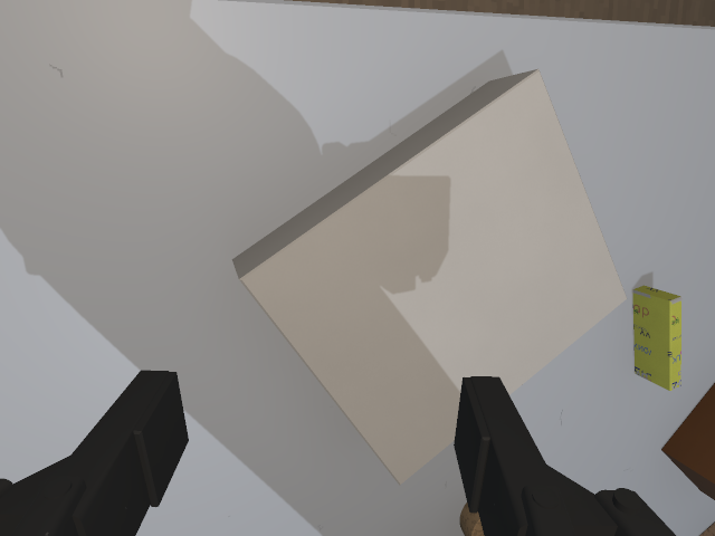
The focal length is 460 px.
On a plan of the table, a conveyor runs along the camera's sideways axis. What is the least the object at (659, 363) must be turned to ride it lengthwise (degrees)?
78 degrees
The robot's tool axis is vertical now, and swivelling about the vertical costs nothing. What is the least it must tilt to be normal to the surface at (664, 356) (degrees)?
89 degrees
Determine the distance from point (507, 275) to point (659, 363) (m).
0.15 m
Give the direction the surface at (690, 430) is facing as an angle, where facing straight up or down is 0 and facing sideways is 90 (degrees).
90 degrees
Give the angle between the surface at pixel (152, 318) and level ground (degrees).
0 degrees
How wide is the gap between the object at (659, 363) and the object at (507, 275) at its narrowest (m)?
0.05 m
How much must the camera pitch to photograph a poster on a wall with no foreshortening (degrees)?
67 degrees
